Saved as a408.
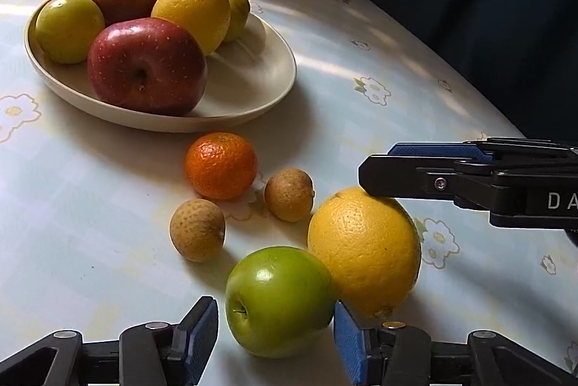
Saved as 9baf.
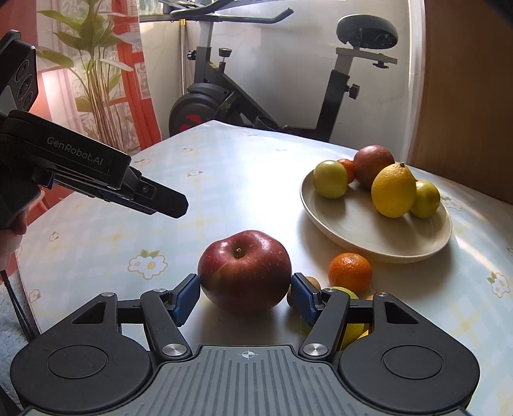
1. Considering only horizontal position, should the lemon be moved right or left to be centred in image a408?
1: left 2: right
2
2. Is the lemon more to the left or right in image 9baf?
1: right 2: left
1
